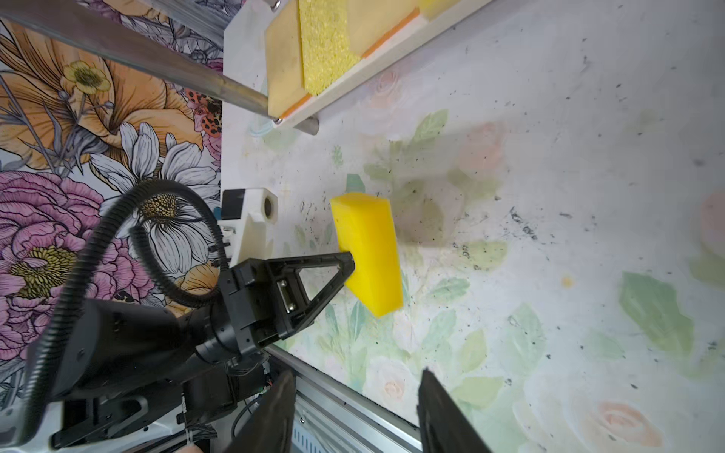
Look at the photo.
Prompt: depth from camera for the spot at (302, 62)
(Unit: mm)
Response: around 296 millimeters

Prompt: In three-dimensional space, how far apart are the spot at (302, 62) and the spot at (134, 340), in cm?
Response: around 29.7 centimeters

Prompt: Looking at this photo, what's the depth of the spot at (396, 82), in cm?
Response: around 30.6 centimeters

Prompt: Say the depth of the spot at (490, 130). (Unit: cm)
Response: around 23.7 centimeters

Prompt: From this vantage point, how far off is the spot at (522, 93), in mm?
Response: around 220 millimeters

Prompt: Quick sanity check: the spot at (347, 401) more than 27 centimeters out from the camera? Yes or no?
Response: yes

